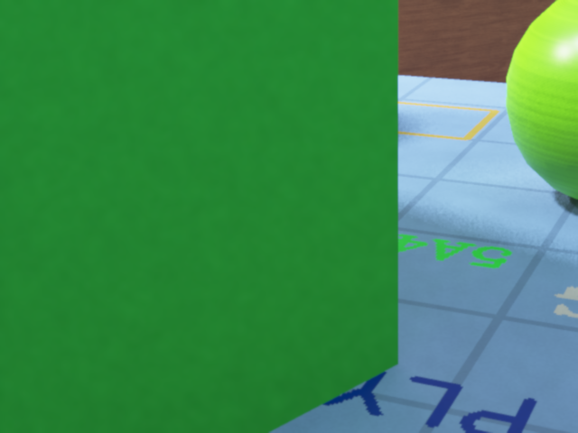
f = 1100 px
Question: I need to know which of the surface at 228,373 and the surface at 565,337 is farther from the camera.
Answer: the surface at 565,337

Question: I need to know which of the surface at 432,376 and the surface at 18,247 is farther from the camera.
Answer: the surface at 432,376

Question: Give the depth of the surface at 337,122 relative to the camera. Report lengths in centimeters.
Answer: 22.6 centimetres

